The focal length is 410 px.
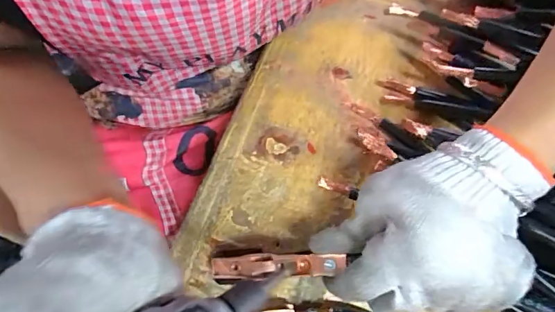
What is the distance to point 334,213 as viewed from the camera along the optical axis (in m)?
0.314

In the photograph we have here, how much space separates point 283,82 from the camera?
343mm

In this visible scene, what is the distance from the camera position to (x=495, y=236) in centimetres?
21.4

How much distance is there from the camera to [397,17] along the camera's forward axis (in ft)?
1.188

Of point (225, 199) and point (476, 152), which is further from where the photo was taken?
point (225, 199)

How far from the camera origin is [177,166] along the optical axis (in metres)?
0.411

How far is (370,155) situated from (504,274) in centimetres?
13.3

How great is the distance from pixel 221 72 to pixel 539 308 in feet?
0.941

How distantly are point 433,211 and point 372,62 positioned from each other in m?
0.171

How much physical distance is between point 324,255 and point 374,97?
148mm

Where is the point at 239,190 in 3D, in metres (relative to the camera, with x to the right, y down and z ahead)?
(-0.029, 0.027, 0.320)

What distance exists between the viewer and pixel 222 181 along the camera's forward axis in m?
0.321

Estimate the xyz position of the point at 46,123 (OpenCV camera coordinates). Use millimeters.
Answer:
(-129, -18, 230)

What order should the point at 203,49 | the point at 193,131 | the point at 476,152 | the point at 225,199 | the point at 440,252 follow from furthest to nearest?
1. the point at 193,131
2. the point at 225,199
3. the point at 203,49
4. the point at 476,152
5. the point at 440,252

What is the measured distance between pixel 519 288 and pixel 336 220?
0.126 meters

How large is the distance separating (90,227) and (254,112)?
0.190 meters

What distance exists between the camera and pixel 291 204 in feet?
1.046

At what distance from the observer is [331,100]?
33.9 cm

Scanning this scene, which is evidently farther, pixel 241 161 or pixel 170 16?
pixel 241 161

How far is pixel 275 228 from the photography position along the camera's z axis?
314 mm

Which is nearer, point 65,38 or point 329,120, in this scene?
point 65,38

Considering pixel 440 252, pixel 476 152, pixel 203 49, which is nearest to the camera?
pixel 440 252

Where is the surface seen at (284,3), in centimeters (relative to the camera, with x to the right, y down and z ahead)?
(0.4, -10.3, 27.9)
